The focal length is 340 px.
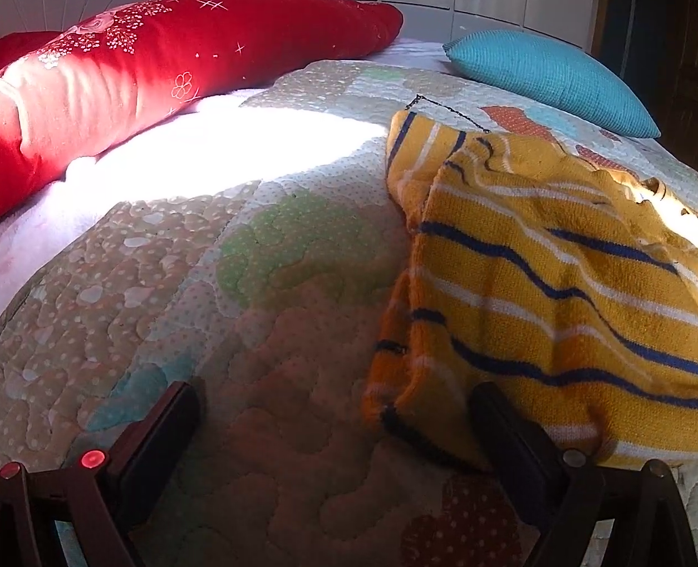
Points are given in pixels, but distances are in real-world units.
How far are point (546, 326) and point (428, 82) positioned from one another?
45.1cm

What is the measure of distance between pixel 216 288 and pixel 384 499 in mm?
106

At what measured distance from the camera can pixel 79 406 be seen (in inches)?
3.47

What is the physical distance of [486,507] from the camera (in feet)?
0.264

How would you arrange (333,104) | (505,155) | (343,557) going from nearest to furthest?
(343,557) → (505,155) → (333,104)

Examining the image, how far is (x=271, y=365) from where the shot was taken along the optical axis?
0.114 m

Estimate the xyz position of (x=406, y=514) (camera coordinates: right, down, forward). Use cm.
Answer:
(1.7, 6.5, 7.9)

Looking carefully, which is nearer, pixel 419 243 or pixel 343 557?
pixel 343 557

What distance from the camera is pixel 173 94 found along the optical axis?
11.89 inches

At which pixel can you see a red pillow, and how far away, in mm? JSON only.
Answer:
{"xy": [75, 99], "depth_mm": 200}

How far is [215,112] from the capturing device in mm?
323

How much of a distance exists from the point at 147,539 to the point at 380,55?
3.353ft

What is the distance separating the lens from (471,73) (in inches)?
18.57

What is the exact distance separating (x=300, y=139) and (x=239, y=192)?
90mm

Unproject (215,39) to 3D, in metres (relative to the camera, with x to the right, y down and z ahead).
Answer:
(-0.154, -0.291, 0.308)

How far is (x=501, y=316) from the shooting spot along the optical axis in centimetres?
11.3

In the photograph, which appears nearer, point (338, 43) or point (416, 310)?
point (416, 310)

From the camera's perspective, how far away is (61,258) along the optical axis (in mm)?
145
